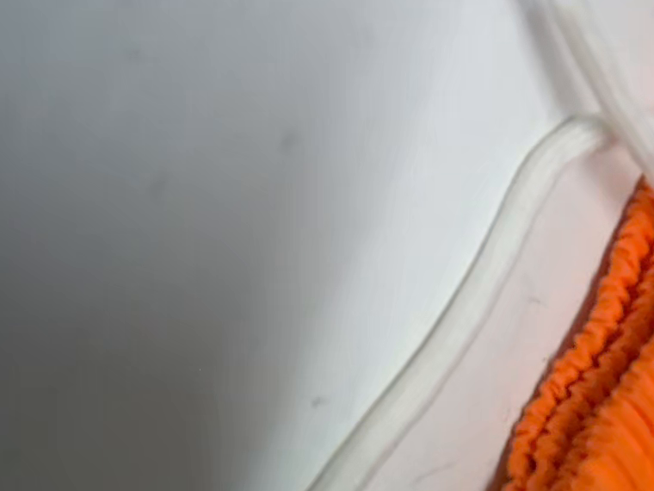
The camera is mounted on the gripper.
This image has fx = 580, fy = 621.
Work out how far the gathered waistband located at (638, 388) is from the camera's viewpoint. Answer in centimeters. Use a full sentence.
Relative to the camera, the gathered waistband located at (638, 388) sits at a depth of 8.0 centimeters.
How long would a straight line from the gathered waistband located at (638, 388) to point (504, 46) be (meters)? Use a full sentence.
The vector from the gathered waistband located at (638, 388) to point (504, 46) has a length of 0.051 meters.
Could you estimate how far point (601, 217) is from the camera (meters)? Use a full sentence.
Seen from the camera, point (601, 217) lies at a depth of 0.096 meters.
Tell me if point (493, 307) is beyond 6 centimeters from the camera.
yes
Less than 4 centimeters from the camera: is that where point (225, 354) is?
no
